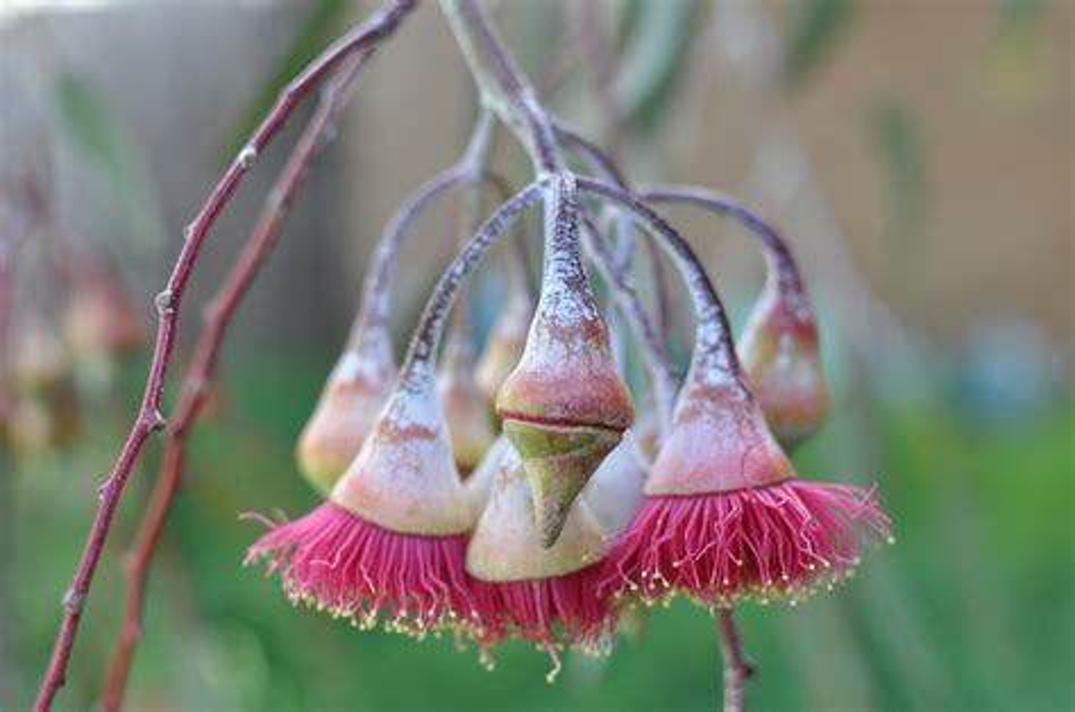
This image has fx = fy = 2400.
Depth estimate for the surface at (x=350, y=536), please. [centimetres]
24.0cm or so.
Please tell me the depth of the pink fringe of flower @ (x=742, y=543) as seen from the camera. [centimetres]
About 23.3cm from the camera.
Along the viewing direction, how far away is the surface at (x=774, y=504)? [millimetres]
It's about 234mm away.
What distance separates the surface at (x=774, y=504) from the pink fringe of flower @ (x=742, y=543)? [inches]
It's about 0.2in.
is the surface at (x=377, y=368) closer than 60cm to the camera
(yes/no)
Yes
